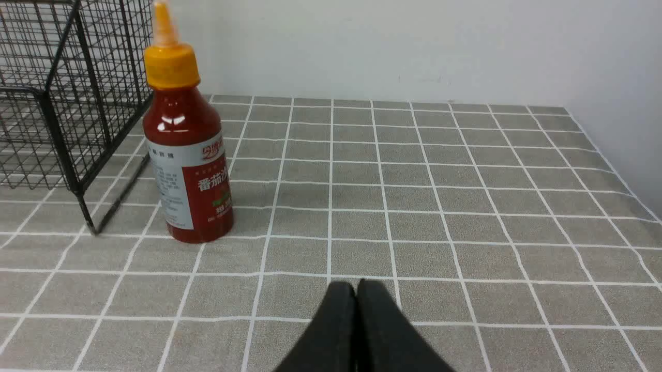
I need the actual distance from point column 203, row 286 to the red bottle at pixel column 188, row 166, not the on-screen one. Round it.
~0.09 m
From the camera, how far is point column 203, row 286? Round it.
~0.34 m
camera to the red bottle at pixel column 188, row 166 distance pls
Round it.
~0.33 m
is point column 305, row 86 more distant from the lens than point column 169, row 108
Write 1 for yes and 0 for no.
1
What is the distance between the camera and point column 264, row 275? Round it.
~0.35 m
